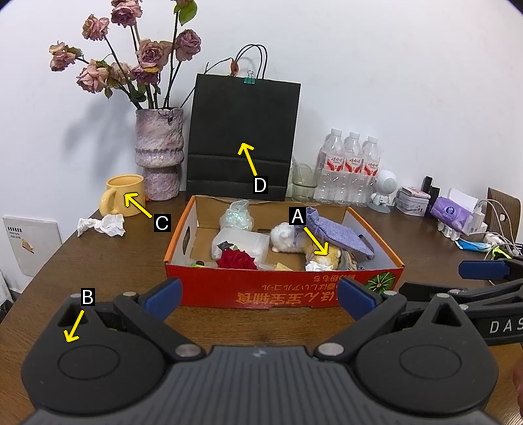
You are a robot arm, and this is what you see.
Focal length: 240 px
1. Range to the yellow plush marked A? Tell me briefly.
Somewhere near 36.9 centimetres.
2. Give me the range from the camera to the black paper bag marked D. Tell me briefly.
55.6 centimetres or so.
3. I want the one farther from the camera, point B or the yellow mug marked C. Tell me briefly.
It would be the yellow mug marked C.
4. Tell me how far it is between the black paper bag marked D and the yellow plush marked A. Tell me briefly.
My estimate is 32.8 centimetres.
